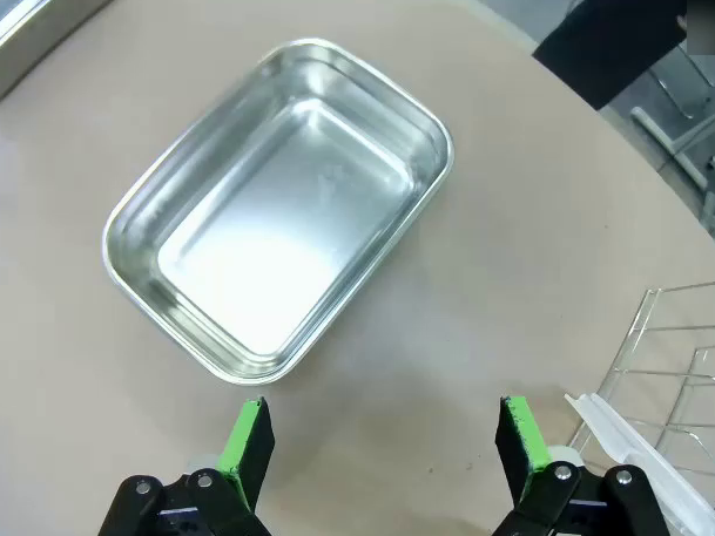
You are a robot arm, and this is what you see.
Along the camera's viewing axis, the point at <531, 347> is 26.9 cm out.
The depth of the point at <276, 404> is 24.6 cm.
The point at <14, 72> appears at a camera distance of 24.9 cm.
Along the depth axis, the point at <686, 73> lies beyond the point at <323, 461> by 126.1 cm.
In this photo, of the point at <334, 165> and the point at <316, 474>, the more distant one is the point at <334, 165>.
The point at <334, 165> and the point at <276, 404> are 15.7 cm apart.
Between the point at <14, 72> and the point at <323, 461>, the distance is 39.7 cm.
